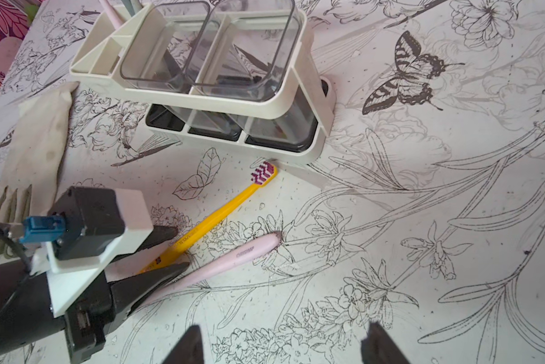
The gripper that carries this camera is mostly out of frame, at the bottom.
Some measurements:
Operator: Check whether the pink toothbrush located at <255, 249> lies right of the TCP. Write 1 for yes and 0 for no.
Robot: 0
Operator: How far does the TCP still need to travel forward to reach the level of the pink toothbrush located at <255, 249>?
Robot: 149mm.
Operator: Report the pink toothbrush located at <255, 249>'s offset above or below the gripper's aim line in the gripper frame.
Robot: Down by 91mm.
